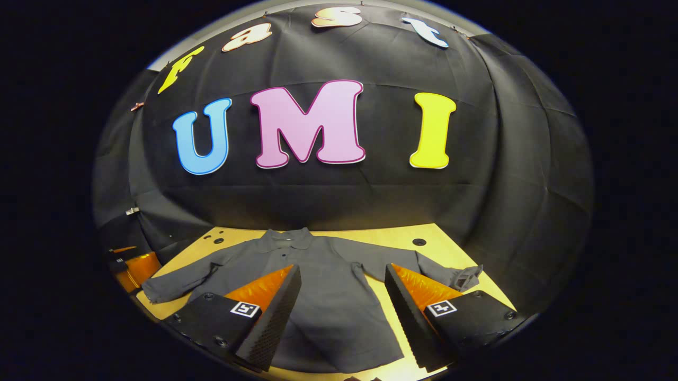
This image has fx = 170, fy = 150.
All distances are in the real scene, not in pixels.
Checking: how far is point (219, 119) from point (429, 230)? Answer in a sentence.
I'd say 98.1cm.

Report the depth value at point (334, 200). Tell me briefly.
Looks like 61.0cm.

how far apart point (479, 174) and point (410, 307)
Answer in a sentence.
I get 80.3cm.

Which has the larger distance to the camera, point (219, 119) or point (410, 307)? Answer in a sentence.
I think point (219, 119).

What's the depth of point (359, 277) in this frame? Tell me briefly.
Around 41.8cm.

